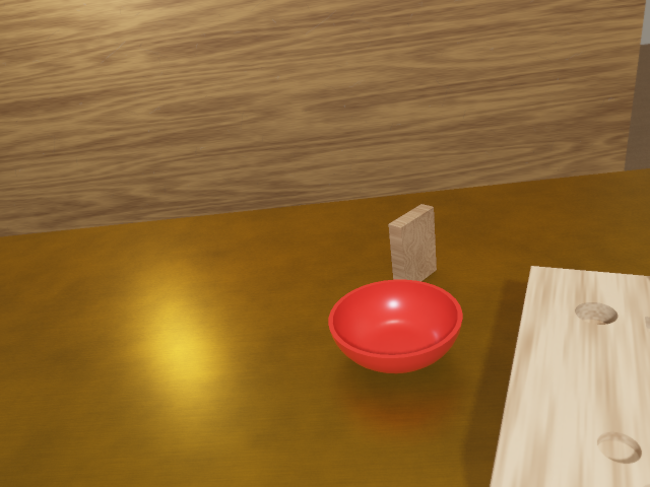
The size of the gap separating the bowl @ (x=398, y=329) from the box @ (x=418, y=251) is 1.0 inches.
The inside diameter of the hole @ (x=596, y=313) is 0.8 inches.
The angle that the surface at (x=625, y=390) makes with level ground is 0 degrees.
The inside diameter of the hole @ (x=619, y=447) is 0.6 inches.
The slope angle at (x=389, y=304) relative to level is 54 degrees.
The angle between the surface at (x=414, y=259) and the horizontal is 90 degrees.
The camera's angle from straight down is 63 degrees.
